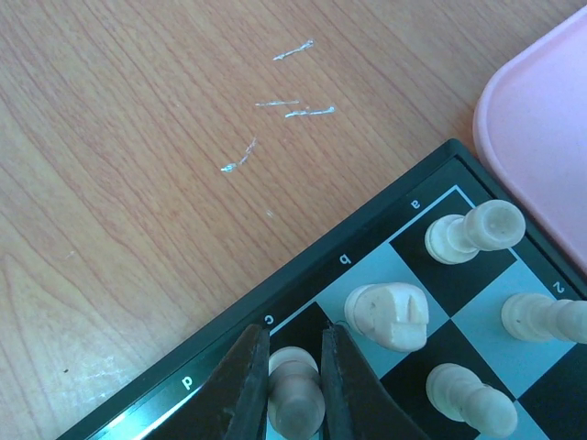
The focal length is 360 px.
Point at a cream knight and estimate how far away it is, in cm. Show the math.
Pixel: (390, 316)
Edges: (386, 283), (386, 348)
Size in the image = 348 - 283 = 65 px
Real size ≈ 1.5 cm
Depth = focal length * real size / size in the image = 360 * 1.5 / 65 = 8.3 cm
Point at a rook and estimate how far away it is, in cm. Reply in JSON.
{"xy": [472, 232], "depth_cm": 9.5}
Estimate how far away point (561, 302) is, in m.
0.10
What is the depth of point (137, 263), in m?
0.14
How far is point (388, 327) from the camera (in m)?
0.08
